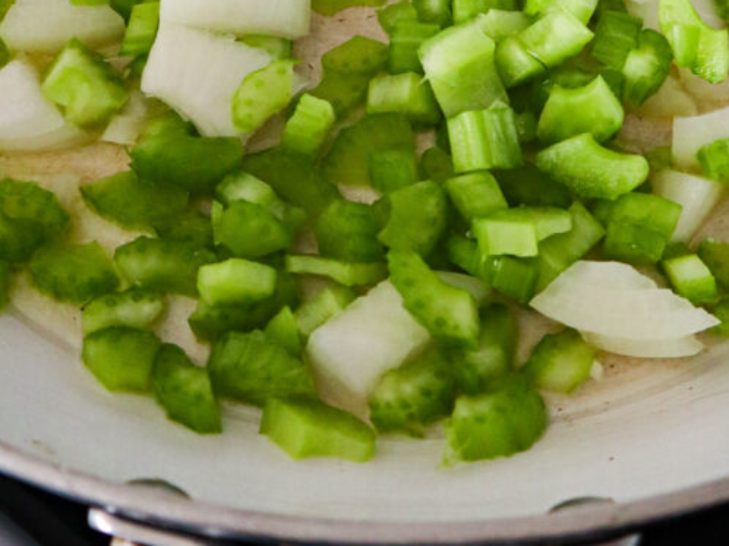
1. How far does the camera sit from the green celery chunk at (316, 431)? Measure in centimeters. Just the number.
34.3
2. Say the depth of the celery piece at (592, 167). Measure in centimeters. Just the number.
36.8
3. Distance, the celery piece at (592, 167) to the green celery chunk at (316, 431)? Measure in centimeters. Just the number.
6.5
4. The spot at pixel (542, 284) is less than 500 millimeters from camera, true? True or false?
true
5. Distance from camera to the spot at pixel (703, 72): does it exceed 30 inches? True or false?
false
